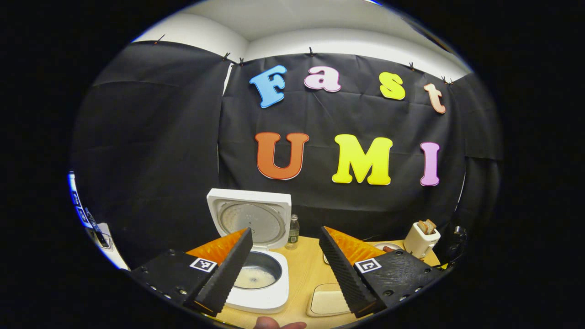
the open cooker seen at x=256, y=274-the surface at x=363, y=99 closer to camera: open cooker seen at x=256, y=274
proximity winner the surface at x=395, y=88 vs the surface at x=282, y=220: surface at x=282, y=220
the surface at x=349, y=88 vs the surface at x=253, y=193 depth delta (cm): 34
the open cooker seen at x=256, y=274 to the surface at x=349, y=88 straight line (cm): 109
